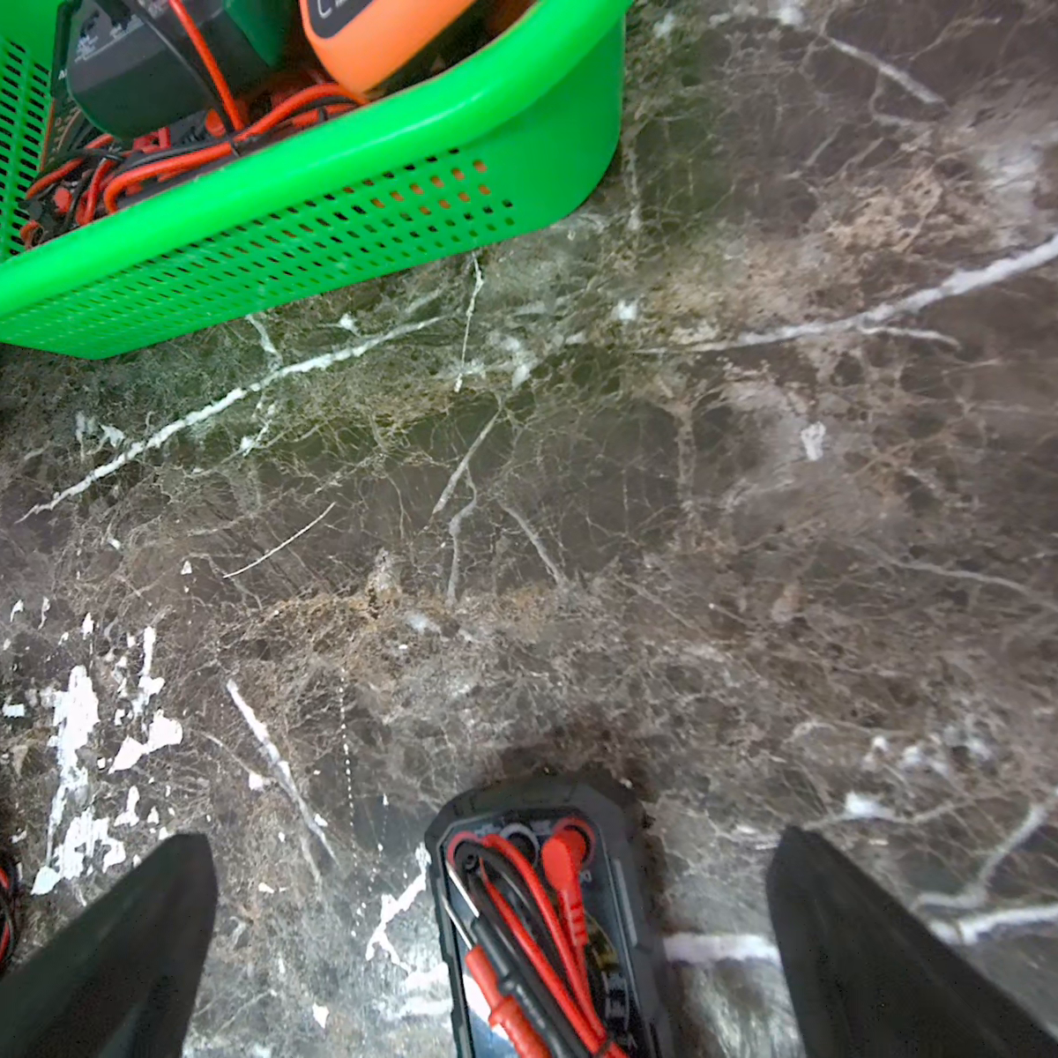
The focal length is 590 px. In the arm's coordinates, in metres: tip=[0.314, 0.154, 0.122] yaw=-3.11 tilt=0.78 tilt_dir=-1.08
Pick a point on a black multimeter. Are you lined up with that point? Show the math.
Black multimeter: pixel (630, 882)
Spot straight below the gripper: (615, 778)
Gap right in the picture ~ 0.005 m
Gap up in the picture ~ -0.023 m
Picture right, in the arm's axes = (cos(yaw), sin(yaw)) = (cos(-3.11), sin(-3.11)) = (-1.000, -0.032)
Picture up, in the arm's axes = (-sin(yaw), cos(yaw)) = (0.032, -1.000)
Move = gap right * picture right + gap up * picture up = 0.005 * (-1.000, -0.032) + (-0.023) * (0.032, -1.000) = (-0.006, 0.023) m
Target = tip + move = (0.314, 0.154) + (-0.006, 0.023) = (0.308, 0.177) m
Length of the move = sqrt((-0.006)**2 + 0.023**2) = 0.024 m
Lined up (within 0.02 m)? 0.024 >= 0.02, so no
